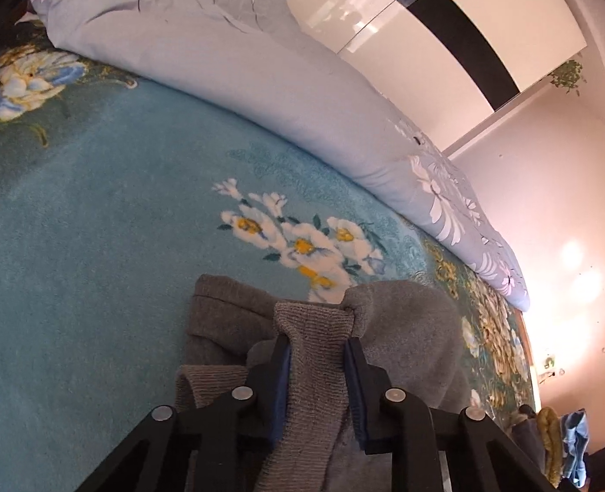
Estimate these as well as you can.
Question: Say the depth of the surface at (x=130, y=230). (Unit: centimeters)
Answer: 18.2 cm

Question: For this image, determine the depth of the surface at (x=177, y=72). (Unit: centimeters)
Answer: 28.7 cm

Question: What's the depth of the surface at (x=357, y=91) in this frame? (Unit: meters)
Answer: 0.682 m

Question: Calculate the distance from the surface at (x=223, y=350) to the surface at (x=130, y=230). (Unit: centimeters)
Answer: 12.1 cm

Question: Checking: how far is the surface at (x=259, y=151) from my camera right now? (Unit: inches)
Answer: 13.3 in

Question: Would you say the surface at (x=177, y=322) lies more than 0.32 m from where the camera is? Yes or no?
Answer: no

